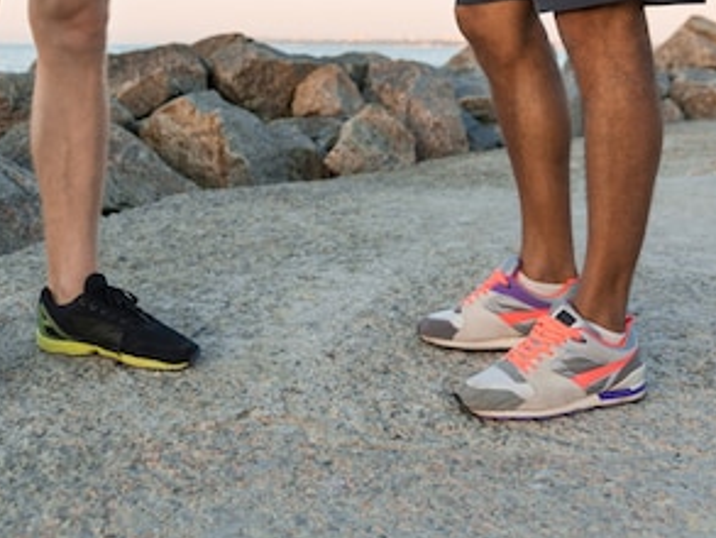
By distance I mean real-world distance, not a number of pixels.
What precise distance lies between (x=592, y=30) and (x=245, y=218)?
163 cm

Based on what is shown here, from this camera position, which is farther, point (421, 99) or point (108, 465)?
point (421, 99)

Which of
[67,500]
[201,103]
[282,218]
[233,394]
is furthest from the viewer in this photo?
[201,103]

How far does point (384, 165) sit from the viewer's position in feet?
15.4

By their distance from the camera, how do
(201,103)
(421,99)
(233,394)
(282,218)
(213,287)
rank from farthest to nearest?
1. (421,99)
2. (201,103)
3. (282,218)
4. (213,287)
5. (233,394)

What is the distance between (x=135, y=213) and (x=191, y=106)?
1.16 m

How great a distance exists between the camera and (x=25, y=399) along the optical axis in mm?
1785

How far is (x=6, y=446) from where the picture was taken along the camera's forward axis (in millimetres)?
1602

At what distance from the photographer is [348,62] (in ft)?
20.3

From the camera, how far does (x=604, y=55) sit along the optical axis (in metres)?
1.87

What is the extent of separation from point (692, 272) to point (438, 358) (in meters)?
0.97

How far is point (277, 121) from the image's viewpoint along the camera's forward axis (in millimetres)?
5323

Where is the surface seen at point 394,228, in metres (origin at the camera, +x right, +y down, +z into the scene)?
(0.11, -0.12, 3.24)

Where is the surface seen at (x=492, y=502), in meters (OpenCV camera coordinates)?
(0.18, 0.32, 1.52)

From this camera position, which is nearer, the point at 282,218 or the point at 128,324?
the point at 128,324

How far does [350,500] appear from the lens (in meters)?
1.50

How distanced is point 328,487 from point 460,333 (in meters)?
0.68

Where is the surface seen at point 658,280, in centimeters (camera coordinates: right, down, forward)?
(73, 2, 269)

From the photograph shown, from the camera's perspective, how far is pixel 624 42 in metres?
1.86

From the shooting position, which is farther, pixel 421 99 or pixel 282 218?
pixel 421 99

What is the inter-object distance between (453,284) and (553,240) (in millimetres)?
418

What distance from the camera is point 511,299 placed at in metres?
2.19

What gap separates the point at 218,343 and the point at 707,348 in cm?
97
